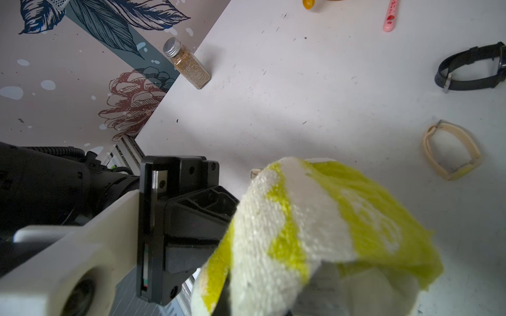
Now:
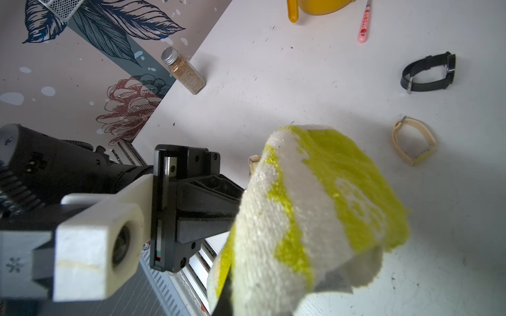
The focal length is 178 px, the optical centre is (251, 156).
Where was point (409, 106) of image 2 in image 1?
[446, 107]
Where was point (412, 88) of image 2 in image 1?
[450, 87]
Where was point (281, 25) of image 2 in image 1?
[294, 12]
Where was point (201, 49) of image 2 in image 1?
[207, 40]
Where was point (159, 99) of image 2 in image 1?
[163, 94]
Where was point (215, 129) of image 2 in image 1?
[220, 128]
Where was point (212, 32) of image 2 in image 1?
[218, 21]
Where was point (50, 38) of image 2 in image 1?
[47, 28]
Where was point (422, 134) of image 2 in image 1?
[462, 143]
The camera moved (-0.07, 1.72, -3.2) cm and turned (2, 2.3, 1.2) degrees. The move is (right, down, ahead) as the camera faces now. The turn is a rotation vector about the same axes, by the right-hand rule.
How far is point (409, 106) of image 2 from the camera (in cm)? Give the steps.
Same point in image 1: (446, 107)
Lens distortion: small
Without the rotation = (446, 107) rotated by (-2, -2.3, -1.2) degrees = (428, 112)
Disparity in x = 428 - 409 = 19 px
Pixels from centre = 428 - 251 = 177 px
Depth = (focal length * move right - pixels from centre * move ahead) / disparity = (178 * (-0.07) - 177 * (-3.2)) / 19 = (-12.46 - (-566.4)) / 19 = 553.94 / 19 = 29.2 cm
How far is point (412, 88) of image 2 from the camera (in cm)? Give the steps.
Same point in image 1: (450, 87)
Lens distortion: small, but non-square pixels can throw off triangulation
Depth by eye ≈ 29.0 cm
